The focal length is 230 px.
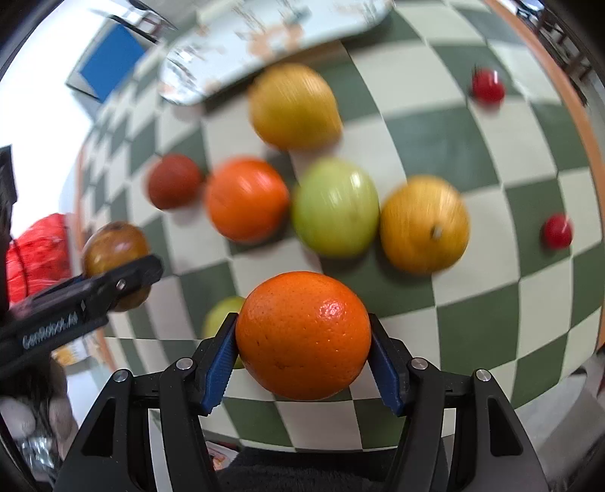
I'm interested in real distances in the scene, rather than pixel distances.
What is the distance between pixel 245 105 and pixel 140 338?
33.5 centimetres

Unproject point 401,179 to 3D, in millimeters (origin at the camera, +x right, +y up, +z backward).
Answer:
(70, 54, -146)

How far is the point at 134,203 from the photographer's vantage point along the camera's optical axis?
246 millimetres

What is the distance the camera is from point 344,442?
0.181 metres

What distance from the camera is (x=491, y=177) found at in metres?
0.121

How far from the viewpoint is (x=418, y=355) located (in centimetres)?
15.3

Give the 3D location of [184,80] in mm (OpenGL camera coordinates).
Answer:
(-138, 209, -192)

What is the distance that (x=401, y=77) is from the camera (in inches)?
5.23

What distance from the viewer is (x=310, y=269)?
17.5 centimetres

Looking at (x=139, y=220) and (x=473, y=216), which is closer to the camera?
(x=473, y=216)

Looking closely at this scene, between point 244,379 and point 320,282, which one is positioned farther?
point 244,379

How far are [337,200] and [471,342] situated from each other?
15.0 centimetres

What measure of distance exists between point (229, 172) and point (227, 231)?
1.56 inches

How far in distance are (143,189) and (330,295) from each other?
0.276 metres

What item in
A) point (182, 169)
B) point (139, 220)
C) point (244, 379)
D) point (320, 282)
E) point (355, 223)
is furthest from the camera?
point (139, 220)

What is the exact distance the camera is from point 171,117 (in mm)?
213

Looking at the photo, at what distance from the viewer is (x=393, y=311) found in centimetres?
15.7

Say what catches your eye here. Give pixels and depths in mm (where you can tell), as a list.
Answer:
- green apple [335,208]: 121 mm
- red mesh bag [38,254]
